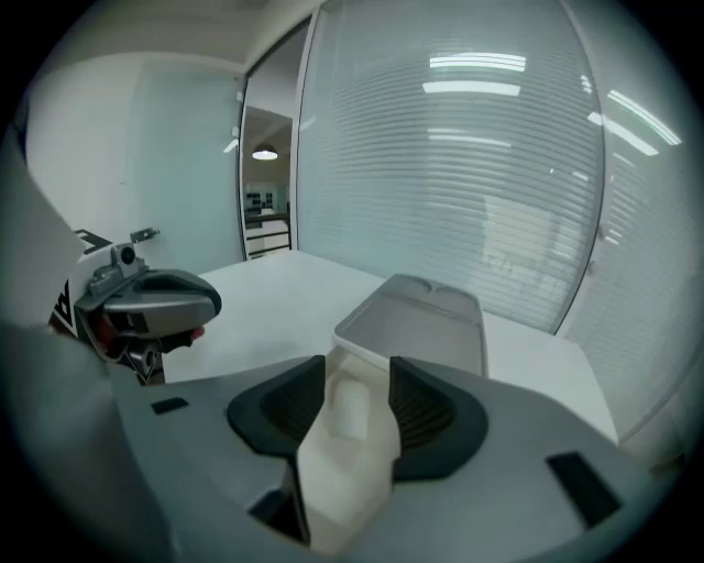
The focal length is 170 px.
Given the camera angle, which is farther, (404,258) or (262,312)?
(404,258)

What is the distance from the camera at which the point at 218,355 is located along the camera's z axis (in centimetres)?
25.9

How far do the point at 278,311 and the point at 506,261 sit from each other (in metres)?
0.63

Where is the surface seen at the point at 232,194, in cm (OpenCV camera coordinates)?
(-107.0, -72.9, 117.0)

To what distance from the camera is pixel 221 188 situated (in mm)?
1074

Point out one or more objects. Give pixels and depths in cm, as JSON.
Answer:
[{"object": "box lid", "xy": [424, 319], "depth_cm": 24.9}]

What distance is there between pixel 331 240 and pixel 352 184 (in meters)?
0.24

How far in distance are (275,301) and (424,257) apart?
470 mm

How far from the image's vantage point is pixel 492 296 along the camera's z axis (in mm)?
413

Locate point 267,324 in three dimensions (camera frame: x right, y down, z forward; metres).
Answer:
(-0.206, 0.113, 0.359)

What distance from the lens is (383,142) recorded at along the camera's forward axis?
17.63 inches

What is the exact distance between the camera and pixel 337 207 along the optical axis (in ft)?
2.07

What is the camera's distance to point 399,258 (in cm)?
55.6

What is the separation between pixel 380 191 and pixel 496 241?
0.39 meters

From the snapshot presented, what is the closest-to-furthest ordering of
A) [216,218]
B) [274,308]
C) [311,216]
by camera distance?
[274,308]
[311,216]
[216,218]

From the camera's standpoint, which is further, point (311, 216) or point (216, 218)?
point (216, 218)

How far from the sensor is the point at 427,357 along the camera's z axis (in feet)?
0.60

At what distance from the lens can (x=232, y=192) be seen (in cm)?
116.5
